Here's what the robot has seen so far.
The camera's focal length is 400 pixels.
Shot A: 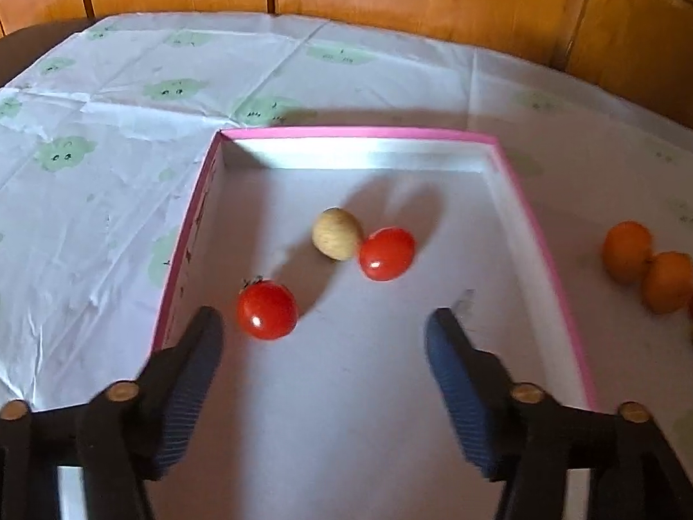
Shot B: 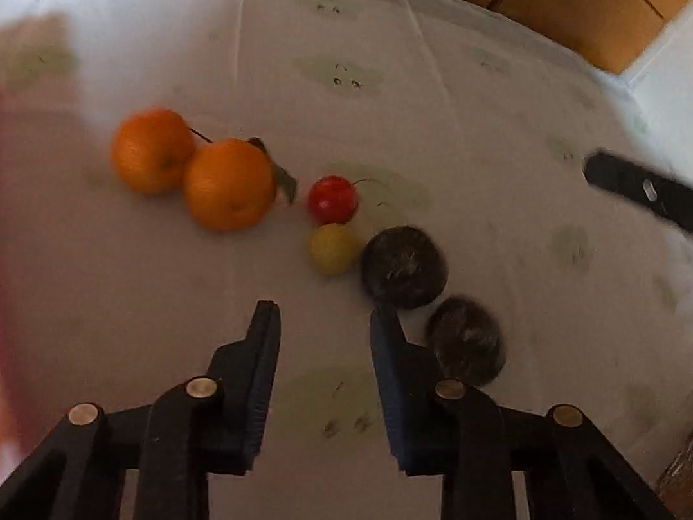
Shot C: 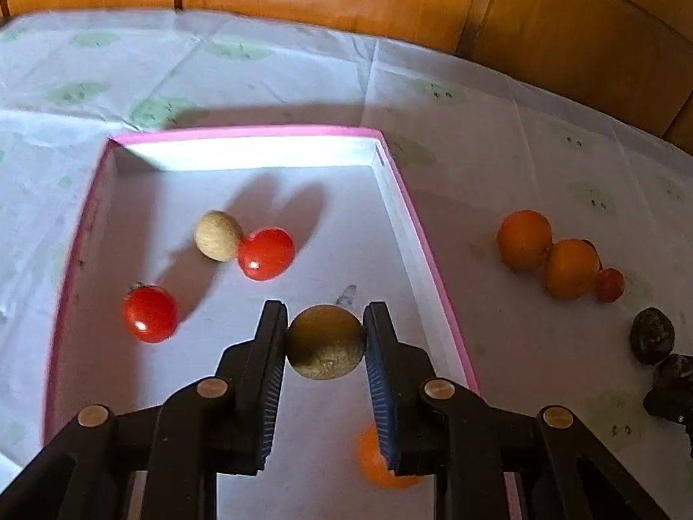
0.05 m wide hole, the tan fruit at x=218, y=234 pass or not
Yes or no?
Yes.
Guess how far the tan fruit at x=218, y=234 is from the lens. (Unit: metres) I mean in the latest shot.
Along the camera's viewing axis, the tan fruit at x=218, y=234 is 0.200 m out.
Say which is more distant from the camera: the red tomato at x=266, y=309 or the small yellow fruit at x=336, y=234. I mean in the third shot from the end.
Between the red tomato at x=266, y=309 and the small yellow fruit at x=336, y=234, the object deeper in the scene is the small yellow fruit.
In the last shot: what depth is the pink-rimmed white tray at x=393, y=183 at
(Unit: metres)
The depth of the pink-rimmed white tray at x=393, y=183 is 0.240 m.
